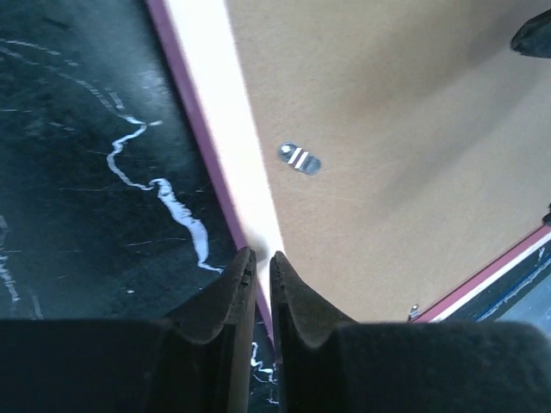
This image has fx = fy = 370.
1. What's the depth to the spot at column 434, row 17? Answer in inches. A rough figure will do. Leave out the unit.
6
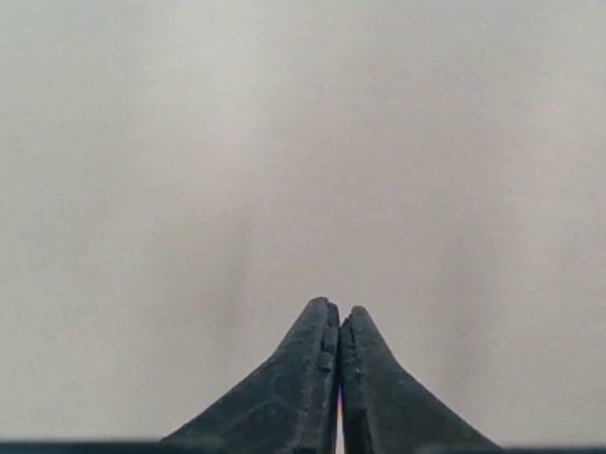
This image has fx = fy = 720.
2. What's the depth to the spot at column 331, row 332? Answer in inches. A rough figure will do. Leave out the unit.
5
